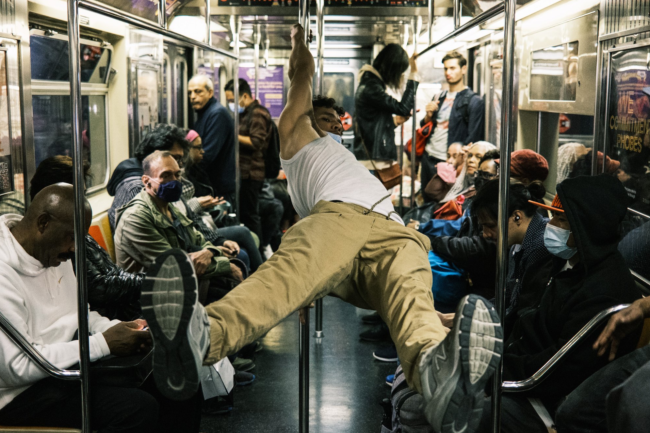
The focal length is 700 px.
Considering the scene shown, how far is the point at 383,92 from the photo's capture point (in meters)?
6.23

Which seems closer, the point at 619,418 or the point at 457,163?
the point at 619,418

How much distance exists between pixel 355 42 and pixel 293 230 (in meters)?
8.21

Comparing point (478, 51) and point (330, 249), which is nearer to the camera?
point (330, 249)

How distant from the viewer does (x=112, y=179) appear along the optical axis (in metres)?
4.64

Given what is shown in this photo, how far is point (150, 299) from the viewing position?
1.89 metres

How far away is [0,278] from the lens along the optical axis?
2566mm

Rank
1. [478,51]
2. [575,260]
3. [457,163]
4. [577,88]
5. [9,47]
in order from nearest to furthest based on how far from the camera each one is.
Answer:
[575,260] < [9,47] < [577,88] < [457,163] < [478,51]

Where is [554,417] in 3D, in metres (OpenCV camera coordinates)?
(0.83, 0.72, 2.52)

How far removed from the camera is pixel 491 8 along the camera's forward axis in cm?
269

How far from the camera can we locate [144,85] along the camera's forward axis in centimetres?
623

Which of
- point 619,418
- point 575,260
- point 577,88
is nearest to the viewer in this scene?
point 619,418

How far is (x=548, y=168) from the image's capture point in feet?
15.7

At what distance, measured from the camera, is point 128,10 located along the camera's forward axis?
5.68 meters

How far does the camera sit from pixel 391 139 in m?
6.62

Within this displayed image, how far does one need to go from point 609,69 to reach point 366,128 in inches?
114

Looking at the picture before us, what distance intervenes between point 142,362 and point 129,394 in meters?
0.14

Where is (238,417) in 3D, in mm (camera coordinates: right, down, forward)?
(-475, 1111, 3843)

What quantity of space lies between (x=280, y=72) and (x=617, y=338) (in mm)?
9019

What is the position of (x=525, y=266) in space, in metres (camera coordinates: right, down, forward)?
(0.92, 0.23, 3.23)

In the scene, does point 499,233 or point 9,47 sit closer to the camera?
point 499,233

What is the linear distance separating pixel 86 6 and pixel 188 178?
331 centimetres

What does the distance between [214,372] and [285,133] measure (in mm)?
1172
